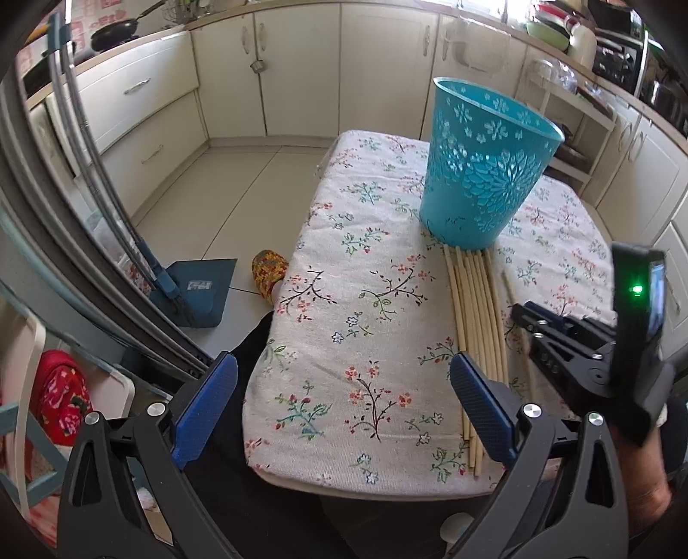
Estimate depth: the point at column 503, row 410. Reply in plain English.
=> 6.7 cm from the camera.
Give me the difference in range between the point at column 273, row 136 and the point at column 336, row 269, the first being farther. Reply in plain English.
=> Something like 91.2 cm.
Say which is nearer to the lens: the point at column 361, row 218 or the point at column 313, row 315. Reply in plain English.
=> Closer: the point at column 313, row 315
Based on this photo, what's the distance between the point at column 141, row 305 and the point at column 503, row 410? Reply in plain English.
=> ~44.8 cm
